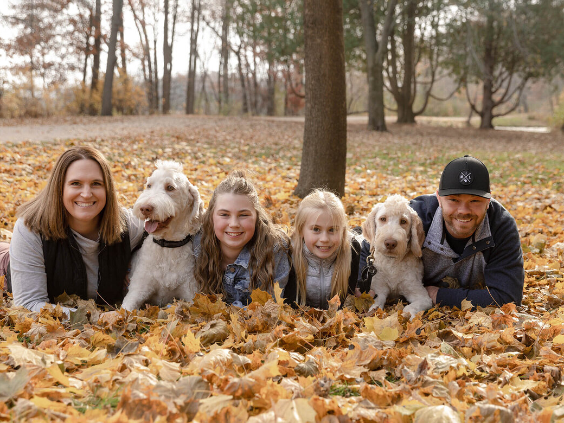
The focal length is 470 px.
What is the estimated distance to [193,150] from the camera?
12252 millimetres

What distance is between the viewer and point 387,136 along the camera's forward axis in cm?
2035

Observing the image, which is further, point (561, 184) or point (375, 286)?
point (561, 184)

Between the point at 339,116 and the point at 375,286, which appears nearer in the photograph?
the point at 375,286

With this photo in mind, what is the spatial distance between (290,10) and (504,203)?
18116 millimetres

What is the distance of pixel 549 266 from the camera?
15.8 ft

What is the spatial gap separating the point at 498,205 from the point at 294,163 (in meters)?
8.04

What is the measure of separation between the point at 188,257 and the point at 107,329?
2.88ft

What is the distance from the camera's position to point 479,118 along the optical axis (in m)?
43.0

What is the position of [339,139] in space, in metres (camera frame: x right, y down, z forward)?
(0.86, -1.09, 7.02)

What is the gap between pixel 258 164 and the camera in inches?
453

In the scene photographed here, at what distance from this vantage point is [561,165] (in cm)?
1400

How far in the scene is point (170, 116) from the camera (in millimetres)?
25657

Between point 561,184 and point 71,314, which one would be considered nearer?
point 71,314

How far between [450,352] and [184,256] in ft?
6.82

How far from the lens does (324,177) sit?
707cm

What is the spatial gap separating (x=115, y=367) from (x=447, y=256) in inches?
108

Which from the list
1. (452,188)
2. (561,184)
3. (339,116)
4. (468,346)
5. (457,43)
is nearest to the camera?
(468,346)

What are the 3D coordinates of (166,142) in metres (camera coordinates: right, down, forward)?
(-3.22, -1.92, 13.06)

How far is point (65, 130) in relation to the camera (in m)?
15.1

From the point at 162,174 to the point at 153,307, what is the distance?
3.33 feet

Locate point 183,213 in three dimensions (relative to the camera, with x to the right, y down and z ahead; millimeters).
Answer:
(-776, 15, 3684)

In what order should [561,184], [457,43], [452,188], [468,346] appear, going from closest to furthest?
[468,346] → [452,188] → [561,184] → [457,43]
